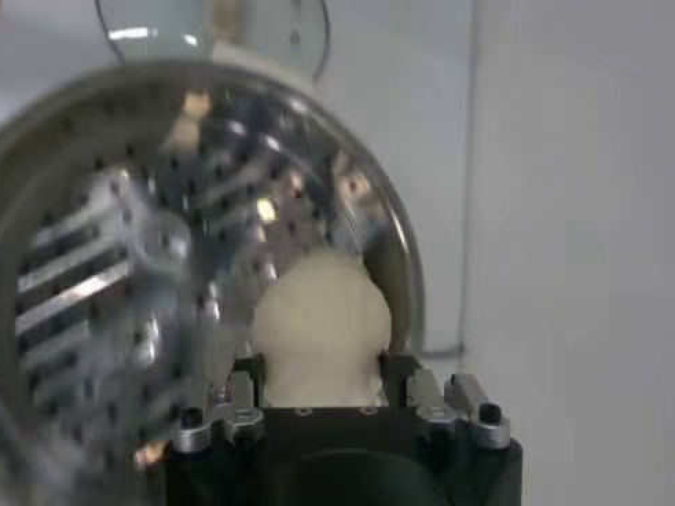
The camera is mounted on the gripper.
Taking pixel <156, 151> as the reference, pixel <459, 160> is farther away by 30.5 cm.
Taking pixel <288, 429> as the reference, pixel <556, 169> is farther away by 37.3 cm.
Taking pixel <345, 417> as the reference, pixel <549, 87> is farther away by 40.2 cm.
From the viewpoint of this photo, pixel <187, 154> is 35.5 cm away.
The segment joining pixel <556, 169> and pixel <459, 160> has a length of 15.1 cm.
